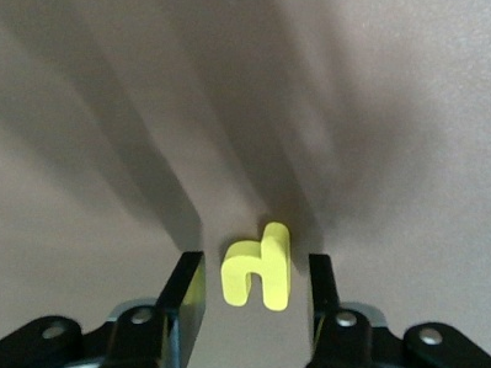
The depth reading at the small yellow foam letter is 15 cm.
